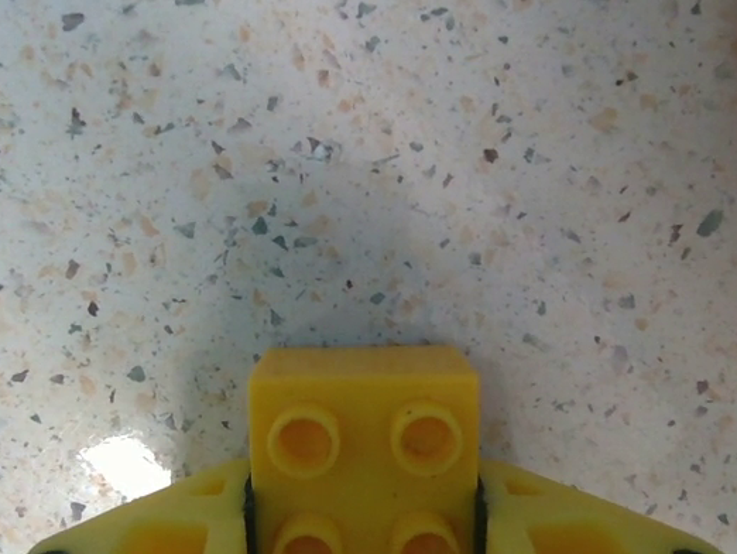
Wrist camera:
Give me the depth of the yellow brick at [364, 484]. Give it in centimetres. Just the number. 7.5
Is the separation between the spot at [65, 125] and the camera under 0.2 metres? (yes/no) yes
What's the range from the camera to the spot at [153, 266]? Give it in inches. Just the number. 3.5
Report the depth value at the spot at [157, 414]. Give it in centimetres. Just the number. 9.2
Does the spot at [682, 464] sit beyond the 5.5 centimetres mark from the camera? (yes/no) yes
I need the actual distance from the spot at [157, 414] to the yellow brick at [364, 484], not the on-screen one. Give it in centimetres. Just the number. 4.0
